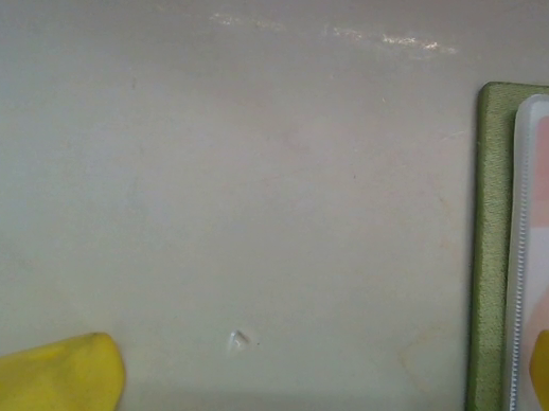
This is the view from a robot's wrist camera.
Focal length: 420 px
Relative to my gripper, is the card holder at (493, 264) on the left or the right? Right, no doubt.
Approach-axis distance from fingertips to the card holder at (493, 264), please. That'd be 20 mm.
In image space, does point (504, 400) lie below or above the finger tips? Point (504, 400) appears below the finger tips in the 2D image.
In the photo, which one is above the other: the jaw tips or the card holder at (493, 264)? In the photo, the card holder at (493, 264) is above the jaw tips.
